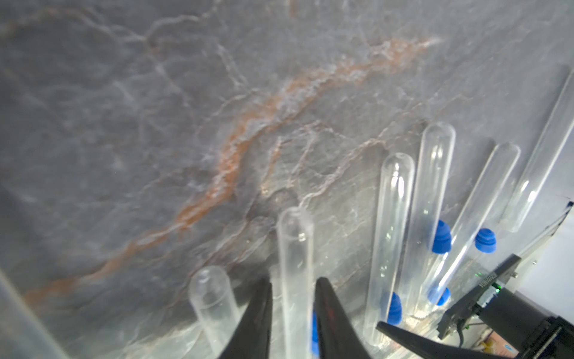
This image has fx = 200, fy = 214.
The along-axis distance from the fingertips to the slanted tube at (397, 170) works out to 30mm.
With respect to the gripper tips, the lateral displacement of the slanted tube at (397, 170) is 55mm right.
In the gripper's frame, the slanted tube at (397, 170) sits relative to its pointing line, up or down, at 45mm up.
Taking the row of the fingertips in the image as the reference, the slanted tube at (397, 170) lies above it.
